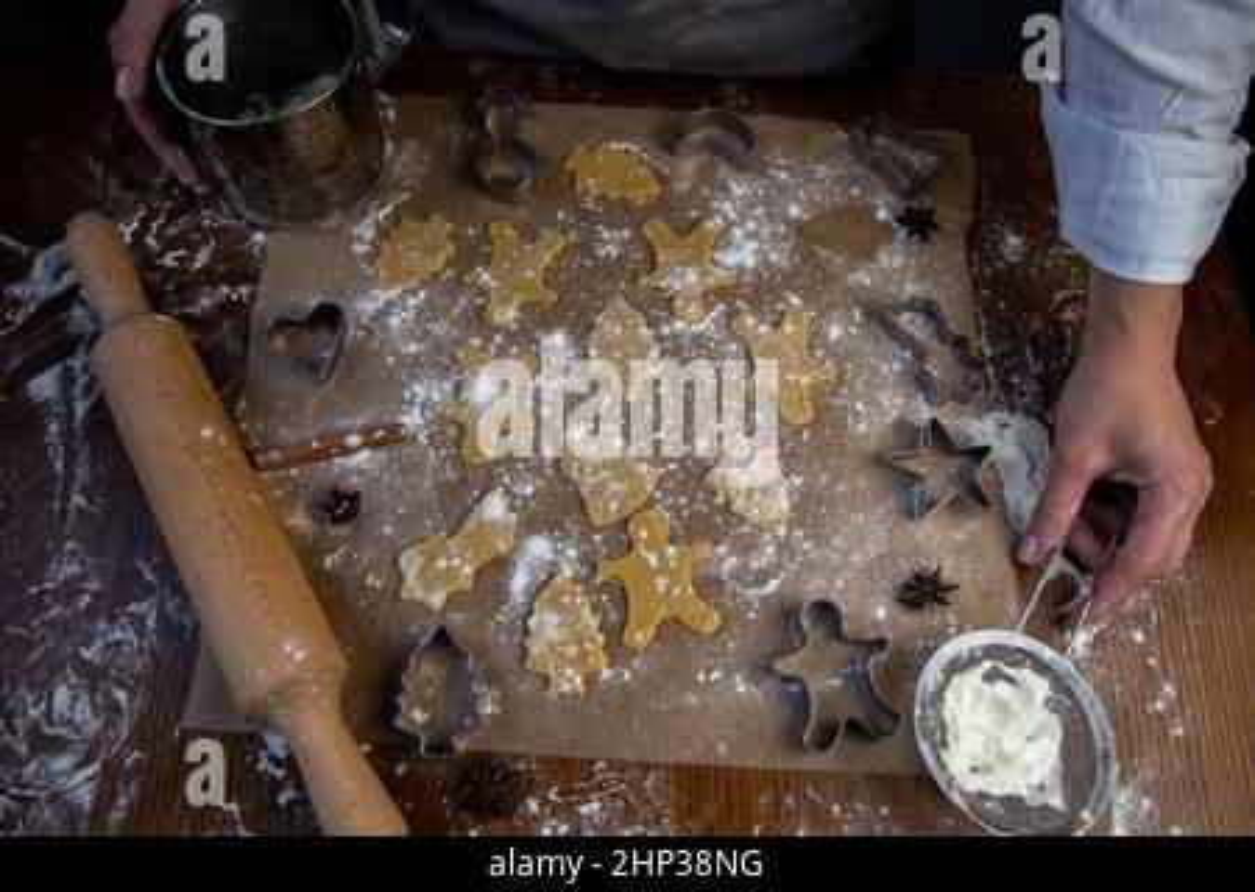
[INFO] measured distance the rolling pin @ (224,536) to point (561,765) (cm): 21.7
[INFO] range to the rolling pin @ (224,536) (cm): 92.7
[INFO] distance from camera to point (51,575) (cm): 98.2
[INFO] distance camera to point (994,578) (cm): 98.6
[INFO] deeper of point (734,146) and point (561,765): point (734,146)
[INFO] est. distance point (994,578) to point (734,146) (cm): 33.7
